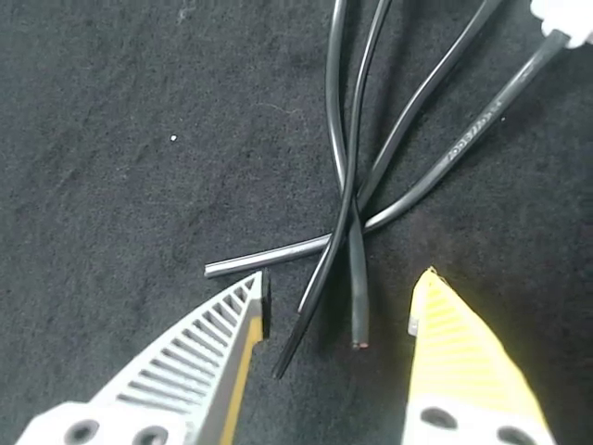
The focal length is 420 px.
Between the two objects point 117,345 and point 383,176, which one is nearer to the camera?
point 383,176

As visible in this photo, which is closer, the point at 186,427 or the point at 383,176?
the point at 186,427

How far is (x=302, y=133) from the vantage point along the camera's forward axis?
154mm

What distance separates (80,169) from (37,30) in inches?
2.89

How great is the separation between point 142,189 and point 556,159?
0.479ft

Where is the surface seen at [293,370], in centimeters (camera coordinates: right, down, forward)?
(0.2, 5.3, 14.5)

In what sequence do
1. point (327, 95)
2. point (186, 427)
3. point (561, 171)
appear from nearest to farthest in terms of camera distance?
point (186, 427), point (561, 171), point (327, 95)

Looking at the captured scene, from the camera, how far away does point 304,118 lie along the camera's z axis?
0.505 feet

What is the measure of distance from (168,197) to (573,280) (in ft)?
0.46

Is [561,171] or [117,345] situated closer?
[561,171]

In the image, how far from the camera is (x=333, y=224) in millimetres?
147

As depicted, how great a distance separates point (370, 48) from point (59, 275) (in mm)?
151

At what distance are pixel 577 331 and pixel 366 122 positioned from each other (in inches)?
3.54

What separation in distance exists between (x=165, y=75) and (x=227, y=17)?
1.34 inches

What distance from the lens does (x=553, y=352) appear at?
0.402 ft

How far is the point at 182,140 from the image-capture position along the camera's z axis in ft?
0.55

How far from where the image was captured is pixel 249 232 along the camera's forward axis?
0.15m

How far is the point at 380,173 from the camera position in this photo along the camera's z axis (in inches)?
5.57

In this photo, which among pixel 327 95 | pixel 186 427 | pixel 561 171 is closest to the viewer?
pixel 186 427

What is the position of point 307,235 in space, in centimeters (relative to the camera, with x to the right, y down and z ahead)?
(0.7, 0.7, 14.9)

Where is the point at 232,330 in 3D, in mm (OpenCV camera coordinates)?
(-13, 27, 101)

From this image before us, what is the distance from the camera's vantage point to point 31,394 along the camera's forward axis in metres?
0.17

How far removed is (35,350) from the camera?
176mm
